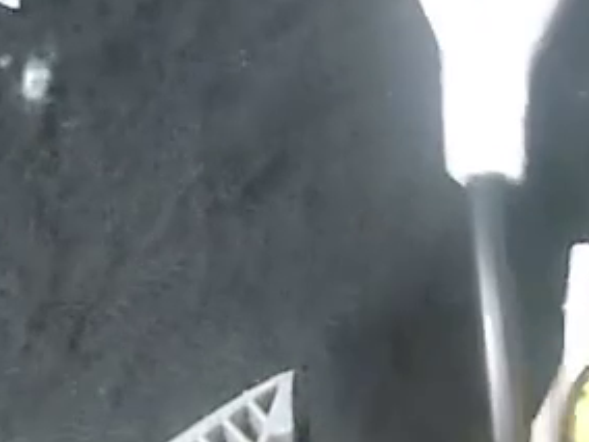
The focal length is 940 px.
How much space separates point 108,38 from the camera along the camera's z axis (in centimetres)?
14.1

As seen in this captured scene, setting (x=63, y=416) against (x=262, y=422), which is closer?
(x=262, y=422)

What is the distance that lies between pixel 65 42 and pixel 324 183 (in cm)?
4.4

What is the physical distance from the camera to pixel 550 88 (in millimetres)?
123

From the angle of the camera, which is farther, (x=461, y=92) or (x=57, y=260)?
(x=57, y=260)

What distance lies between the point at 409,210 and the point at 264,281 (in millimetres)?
23

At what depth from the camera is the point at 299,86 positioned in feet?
0.43

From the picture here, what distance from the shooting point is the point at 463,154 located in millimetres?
123

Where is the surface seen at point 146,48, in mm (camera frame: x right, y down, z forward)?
(-21, -24, 139)

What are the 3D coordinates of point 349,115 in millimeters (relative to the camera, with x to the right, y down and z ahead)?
(7, -14, 128)

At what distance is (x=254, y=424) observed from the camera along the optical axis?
0.12 m

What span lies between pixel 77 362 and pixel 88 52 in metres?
0.04

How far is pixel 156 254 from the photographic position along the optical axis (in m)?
0.14

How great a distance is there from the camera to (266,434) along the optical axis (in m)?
0.11

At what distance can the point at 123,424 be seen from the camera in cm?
13.9

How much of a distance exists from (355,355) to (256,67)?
0.04m

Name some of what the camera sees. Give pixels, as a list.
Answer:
- black cable [492,324]

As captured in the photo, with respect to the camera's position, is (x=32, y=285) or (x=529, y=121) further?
(x=32, y=285)
